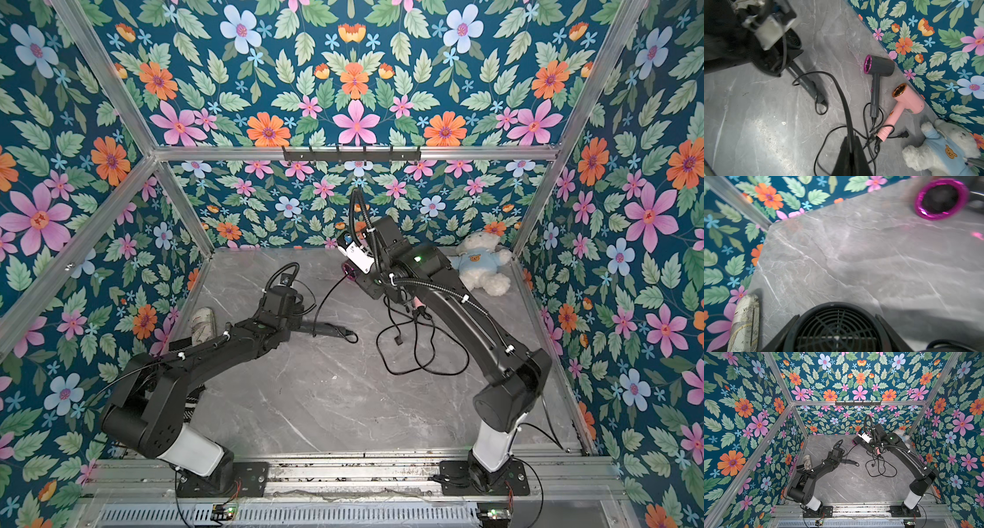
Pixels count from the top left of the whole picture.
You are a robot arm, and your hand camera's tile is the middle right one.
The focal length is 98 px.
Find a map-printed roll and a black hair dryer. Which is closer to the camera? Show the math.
Map-printed roll: at (744, 322), depth ≈ 21.9 cm
Black hair dryer: at (837, 331), depth ≈ 7.1 cm
Compare the depths: 7.1 < 21.9
Closer: black hair dryer
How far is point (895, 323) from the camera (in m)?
0.168
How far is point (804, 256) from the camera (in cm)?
29.3
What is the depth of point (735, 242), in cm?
34.8
